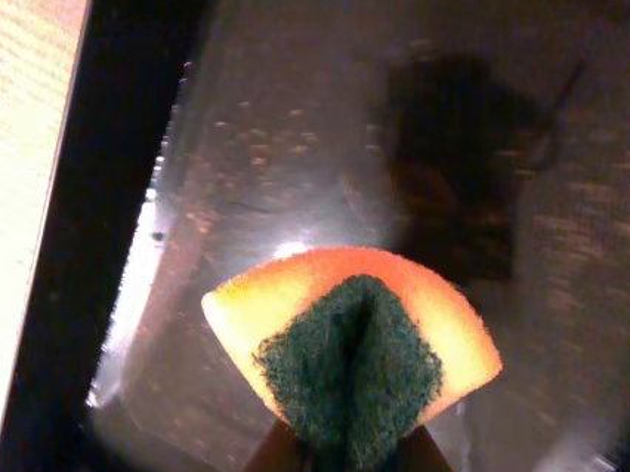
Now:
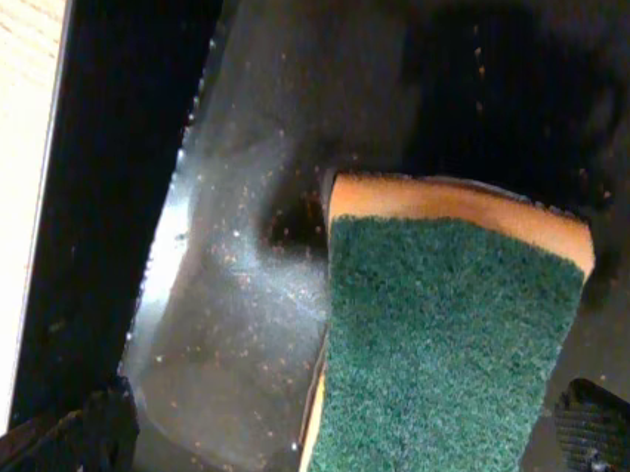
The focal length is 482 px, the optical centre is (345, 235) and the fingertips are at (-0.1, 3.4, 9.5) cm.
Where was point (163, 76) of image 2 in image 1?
[147, 100]
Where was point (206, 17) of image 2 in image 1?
[182, 47]
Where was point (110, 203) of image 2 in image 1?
[101, 198]
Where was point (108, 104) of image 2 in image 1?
[107, 111]
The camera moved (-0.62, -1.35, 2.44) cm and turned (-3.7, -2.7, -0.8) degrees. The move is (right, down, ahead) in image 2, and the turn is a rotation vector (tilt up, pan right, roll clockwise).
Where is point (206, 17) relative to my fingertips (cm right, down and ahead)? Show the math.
Match in image 1: (182, 47)
Lens distortion: small
Without the rotation = (182, 47) rotated by (3.7, 2.7, 0.8) degrees = (206, 11)
Disparity in y = 11 - 17 = -6 px, too small to triangulate
Estimated depth ≈ 10.8 cm
Right of the camera = (x - centre x) * depth / focal length = (206 - 345) * 10.8 / 482 = -3.1 cm
Down from the camera = (y - centre y) * depth / focal length = (17 - 235) * 10.8 / 482 = -4.9 cm
Offset = (right, down, depth) - fingertips = (-3.1, -4.9, 10.8) - (-0.1, 3.4, 9.5) = (-3.0, -8.3, 1.3) cm
Between the fingers? no
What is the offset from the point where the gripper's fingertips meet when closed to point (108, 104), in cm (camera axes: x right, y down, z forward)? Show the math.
Match in image 1: (107, 111)
Lens distortion: small
Without the rotation = (107, 111) rotated by (3.7, 2.7, 0.8) degrees = (132, 77)
Disparity in y = 77 - 104 = -27 px
Pixels from centre = 77 - 235 = -158 px
Depth = (focal length * move down - pixels from centre * move ahead) / disparity = (482 * (-1.35) - (-158) * 2.44) / (-27) = (-650.7 - (-385.52)) / (-27) = -265.18 / (-27) = 9.8 cm
Right of the camera = (x - centre x) * depth / focal length = (108 - 345) * 9.8 / 482 = -4.8 cm
Down from the camera = (y - centre y) * depth / focal length = (104 - 235) * 9.8 / 482 = -2.7 cm
Offset = (right, down, depth) - fingertips = (-4.8, -2.7, 9.8) - (-0.1, 3.4, 9.5) = (-4.7, -6.1, 0.3) cm
Between the fingers? no
